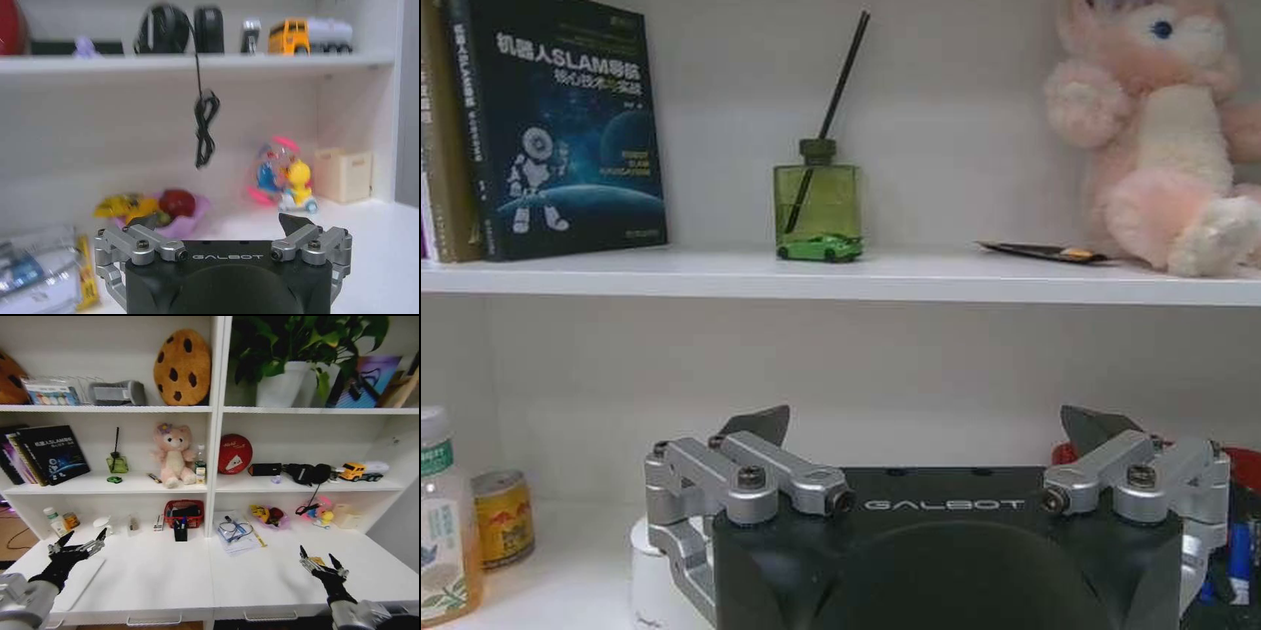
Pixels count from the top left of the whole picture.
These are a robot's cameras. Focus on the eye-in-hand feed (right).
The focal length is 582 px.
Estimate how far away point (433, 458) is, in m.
0.535
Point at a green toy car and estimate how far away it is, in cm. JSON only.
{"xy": [822, 247], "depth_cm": 49.8}
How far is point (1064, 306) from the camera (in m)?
0.655
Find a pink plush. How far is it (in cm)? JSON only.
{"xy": [1168, 120], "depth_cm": 49.3}
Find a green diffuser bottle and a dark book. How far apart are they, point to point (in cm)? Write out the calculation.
Green diffuser bottle: at (816, 200), depth ≈ 62.5 cm
Dark book: at (559, 107), depth ≈ 55.8 cm
Gap across the image ≈ 25.4 cm
Depth gap = 62.5 - 55.8 = 6.7 cm
Distance = sqrt(gap across the image^2 + depth gap^2) = sqrt(25.4^2 + 6.7^2) = 26.3 cm
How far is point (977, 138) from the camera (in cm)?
63.6
